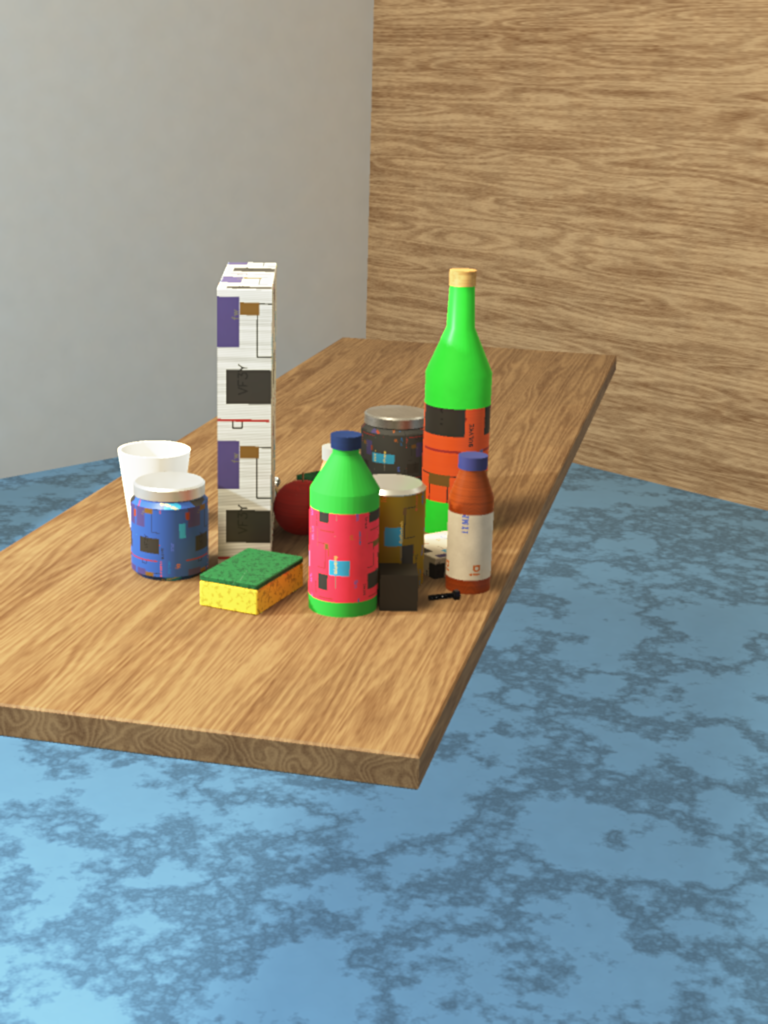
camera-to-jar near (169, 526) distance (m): 1.55
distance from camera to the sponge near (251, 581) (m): 1.48
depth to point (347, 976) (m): 2.39
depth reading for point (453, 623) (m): 1.47
